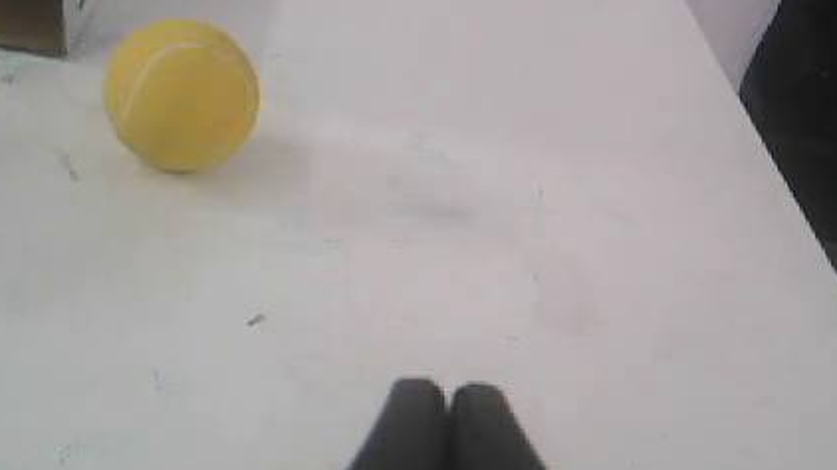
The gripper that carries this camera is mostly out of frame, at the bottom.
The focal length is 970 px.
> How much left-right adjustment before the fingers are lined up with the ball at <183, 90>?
left by 98 mm
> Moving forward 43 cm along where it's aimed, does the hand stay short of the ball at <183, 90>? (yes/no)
no
